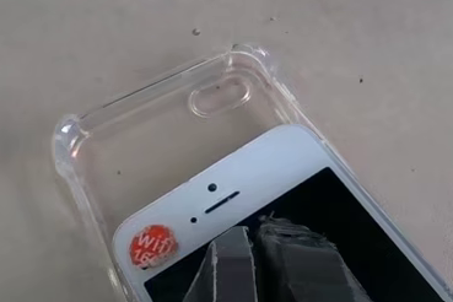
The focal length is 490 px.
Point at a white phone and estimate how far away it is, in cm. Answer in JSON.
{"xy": [161, 242], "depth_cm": 11.2}
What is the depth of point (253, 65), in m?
0.13
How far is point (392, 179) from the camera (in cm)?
11.4
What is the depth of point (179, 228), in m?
0.11
